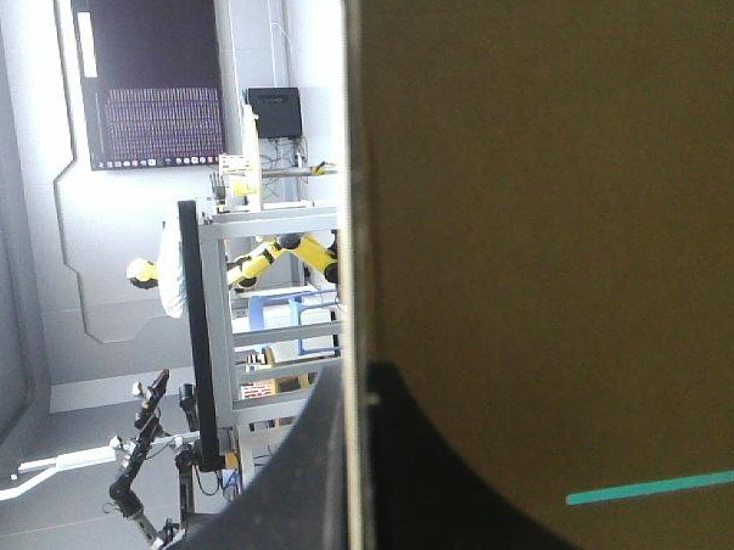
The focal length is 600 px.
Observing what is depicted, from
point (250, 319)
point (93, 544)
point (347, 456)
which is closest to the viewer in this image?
point (347, 456)

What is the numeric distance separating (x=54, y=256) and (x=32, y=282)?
29.8cm

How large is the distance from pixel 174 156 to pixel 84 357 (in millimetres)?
2090

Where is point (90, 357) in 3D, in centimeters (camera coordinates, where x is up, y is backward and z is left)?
(-78.0, -574.3, 262.7)

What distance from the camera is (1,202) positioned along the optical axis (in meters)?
5.198

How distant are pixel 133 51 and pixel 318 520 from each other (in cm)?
604.9

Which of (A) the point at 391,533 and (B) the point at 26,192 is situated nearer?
(A) the point at 391,533

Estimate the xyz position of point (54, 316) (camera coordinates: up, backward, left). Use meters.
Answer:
(-0.387, -5.570, 2.892)

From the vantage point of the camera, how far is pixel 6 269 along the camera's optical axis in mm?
5273

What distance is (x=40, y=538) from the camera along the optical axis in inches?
163.63

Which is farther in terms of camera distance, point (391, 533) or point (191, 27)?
point (191, 27)

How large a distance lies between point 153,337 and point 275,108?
99.12 inches

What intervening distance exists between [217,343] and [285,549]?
1.807 metres

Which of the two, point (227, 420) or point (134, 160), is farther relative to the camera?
point (134, 160)

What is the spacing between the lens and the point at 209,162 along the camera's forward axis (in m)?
5.741

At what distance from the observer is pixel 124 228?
5.609 meters

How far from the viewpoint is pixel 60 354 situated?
5.657m

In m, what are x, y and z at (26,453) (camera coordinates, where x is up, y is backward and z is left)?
(-1.496, -5.107, 2.861)

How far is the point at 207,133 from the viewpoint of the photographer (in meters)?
5.684

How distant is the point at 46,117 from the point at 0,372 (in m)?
2.235

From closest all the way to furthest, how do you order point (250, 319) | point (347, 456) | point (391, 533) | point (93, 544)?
point (391, 533), point (347, 456), point (93, 544), point (250, 319)

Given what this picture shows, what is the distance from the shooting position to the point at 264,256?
3.458 meters

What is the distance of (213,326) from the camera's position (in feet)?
5.875
